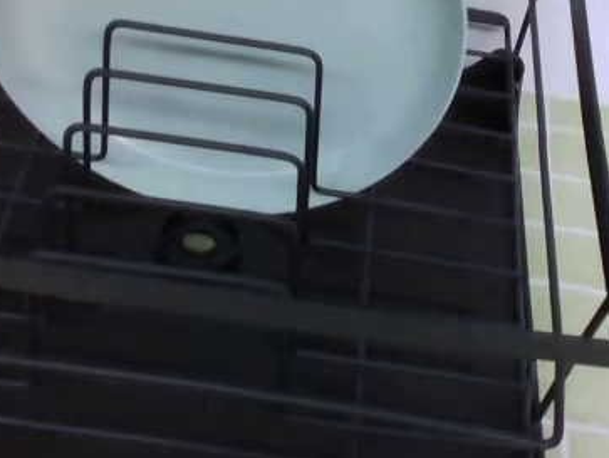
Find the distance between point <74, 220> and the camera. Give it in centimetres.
44.0 cm.
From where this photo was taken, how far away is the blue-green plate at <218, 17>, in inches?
16.8 in.
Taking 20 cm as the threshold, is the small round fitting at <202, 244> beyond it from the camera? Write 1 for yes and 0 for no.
1
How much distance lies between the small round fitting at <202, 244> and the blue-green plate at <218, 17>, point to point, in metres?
0.096 m.
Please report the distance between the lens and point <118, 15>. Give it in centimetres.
42.5 cm.
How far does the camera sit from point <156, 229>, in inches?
17.7 in.
